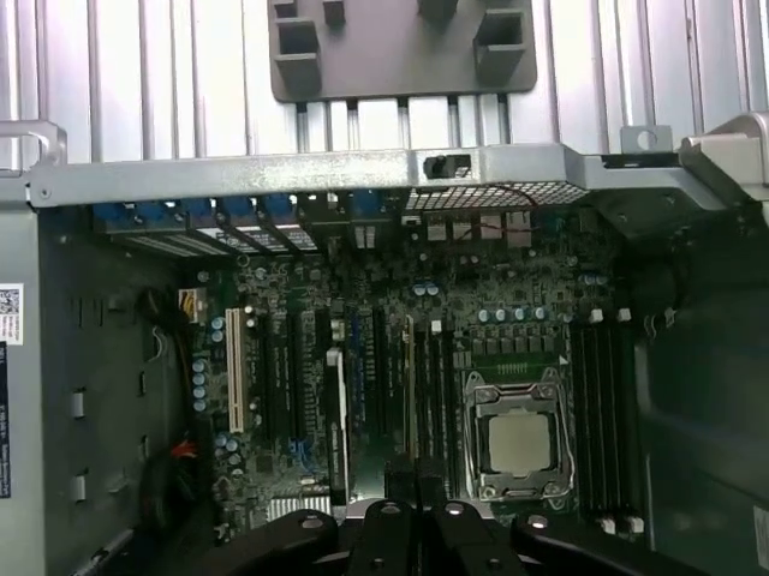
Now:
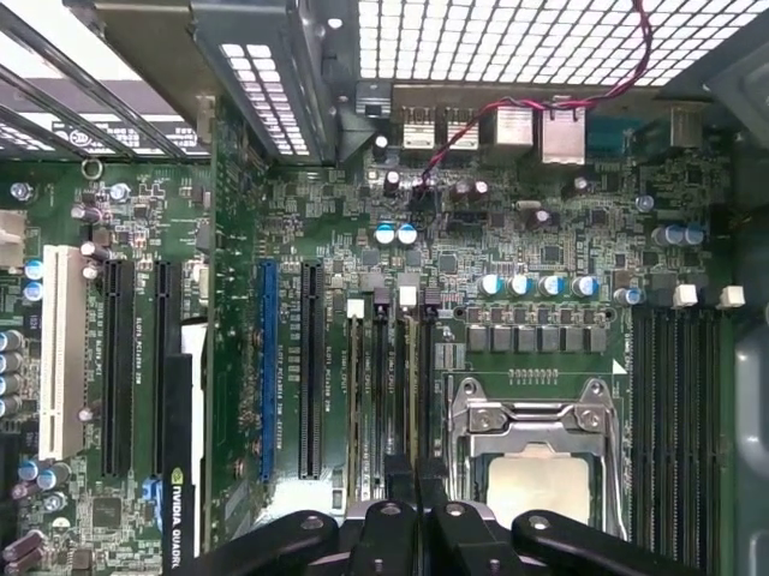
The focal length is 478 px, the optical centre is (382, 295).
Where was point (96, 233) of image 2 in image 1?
[248, 298]
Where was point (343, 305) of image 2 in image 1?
[396, 332]
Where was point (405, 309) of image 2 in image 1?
[434, 333]
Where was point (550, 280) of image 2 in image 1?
[518, 311]
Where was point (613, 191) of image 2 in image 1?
[553, 254]
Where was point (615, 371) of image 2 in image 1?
[561, 362]
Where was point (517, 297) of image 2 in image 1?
[499, 322]
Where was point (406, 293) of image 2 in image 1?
[435, 324]
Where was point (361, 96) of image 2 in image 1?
[404, 217]
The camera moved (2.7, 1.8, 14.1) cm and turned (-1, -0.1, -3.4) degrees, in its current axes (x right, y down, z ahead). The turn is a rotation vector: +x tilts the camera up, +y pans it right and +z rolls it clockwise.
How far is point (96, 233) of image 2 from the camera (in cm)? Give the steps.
Same point in image 1: (248, 298)
Lens distortion: small
Corrected for the turn = (248, 298) rotated by (1, 0.1, 3.4) degrees = (249, 282)
Parallax in x = 249 - 96 = 153 px
Pixels from centre = 249 - 382 = -133 px
Depth = (focal length · move right - pixels from centre · move ahead) / parallax = (478 · 2.7 - (-133) · 14.1) / 153 = (1290.6 - (-1875.3)) / 153 = 3165.9 / 153 = 20.7 cm
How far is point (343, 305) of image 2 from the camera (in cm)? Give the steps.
Same point in image 1: (396, 332)
Lens distortion: small
Corrected for the turn = (396, 332) rotated by (1, 0.1, 3.4) degrees = (395, 324)
Parallax in x = 395 - 343 = 52 px
Pixels from centre = 395 - 382 = 13 px
Depth = (focal length · move right - pixels from centre · move ahead) / parallax = (478 · 2.7 - 13 · 14.1) / 52 = (1290.6 - 183.3) / 52 = 1107.3 / 52 = 21.3 cm
